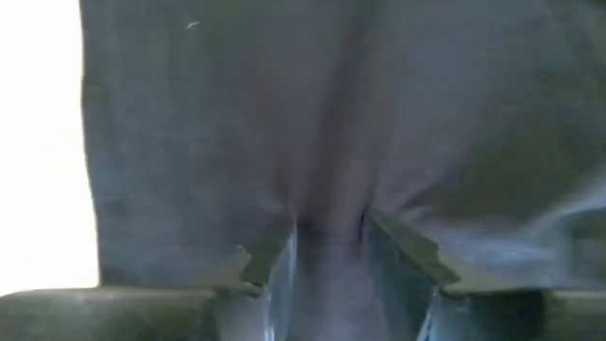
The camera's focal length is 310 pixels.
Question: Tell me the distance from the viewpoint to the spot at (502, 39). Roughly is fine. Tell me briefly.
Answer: Close to 109 millimeters.

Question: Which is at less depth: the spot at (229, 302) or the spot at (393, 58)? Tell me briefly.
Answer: Pretty sure it's the spot at (229, 302).

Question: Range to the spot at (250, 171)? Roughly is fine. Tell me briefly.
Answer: Roughly 113 millimeters.

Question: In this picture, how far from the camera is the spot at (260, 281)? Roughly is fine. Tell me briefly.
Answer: 58 millimeters.

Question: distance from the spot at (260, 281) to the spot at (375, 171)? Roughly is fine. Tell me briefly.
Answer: Roughly 69 millimeters in a straight line.

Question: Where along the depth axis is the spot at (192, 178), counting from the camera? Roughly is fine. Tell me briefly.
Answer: Looks like 111 millimeters.

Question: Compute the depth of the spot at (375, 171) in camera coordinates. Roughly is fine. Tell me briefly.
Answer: About 114 millimeters from the camera.

